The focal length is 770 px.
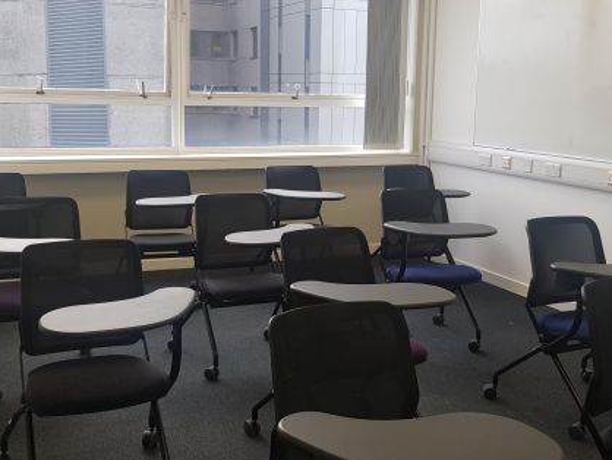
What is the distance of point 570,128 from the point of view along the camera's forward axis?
4.96 meters

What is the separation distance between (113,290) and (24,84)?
3.29 meters

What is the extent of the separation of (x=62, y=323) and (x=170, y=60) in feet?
12.9

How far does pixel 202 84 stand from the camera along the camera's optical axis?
20.4ft

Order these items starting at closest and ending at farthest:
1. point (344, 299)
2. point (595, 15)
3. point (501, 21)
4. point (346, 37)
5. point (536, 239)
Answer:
point (344, 299) → point (536, 239) → point (595, 15) → point (501, 21) → point (346, 37)

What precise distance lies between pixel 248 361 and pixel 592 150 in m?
2.51

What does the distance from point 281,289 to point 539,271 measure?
1.28 m

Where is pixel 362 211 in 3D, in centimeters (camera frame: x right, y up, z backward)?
(50, 16, -671)

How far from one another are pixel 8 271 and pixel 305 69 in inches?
133

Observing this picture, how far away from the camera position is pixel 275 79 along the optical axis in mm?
6493

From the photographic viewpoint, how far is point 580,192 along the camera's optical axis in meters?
4.93

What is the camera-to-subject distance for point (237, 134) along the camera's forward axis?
6421 millimetres

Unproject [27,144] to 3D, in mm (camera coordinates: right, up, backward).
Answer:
(-2074, 640, -5791)

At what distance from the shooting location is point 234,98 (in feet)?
20.8

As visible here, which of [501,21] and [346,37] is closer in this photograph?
[501,21]

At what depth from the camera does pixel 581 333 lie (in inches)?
134

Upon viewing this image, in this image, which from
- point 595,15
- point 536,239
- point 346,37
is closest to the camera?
point 536,239

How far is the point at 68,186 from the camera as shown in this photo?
18.9 ft

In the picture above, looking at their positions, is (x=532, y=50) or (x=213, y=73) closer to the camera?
(x=532, y=50)

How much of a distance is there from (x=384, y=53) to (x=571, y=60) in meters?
2.00

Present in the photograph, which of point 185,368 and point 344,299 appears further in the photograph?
point 185,368

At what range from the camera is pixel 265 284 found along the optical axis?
13.2 ft

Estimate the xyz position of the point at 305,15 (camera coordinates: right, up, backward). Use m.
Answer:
(0.00, 1.82, -6.48)
